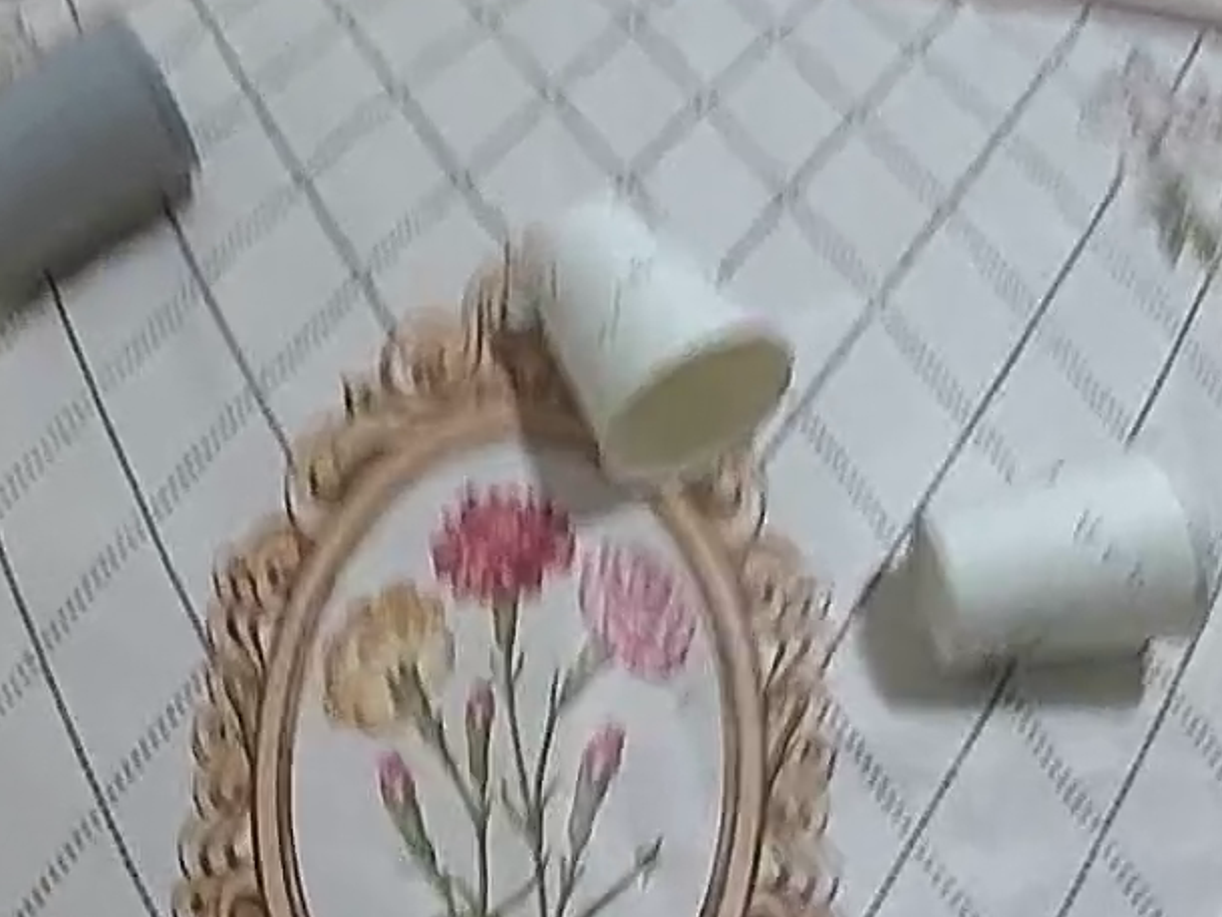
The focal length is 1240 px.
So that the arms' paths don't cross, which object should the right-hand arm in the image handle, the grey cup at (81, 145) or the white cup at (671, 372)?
the white cup
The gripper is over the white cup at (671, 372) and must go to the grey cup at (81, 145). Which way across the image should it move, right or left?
left
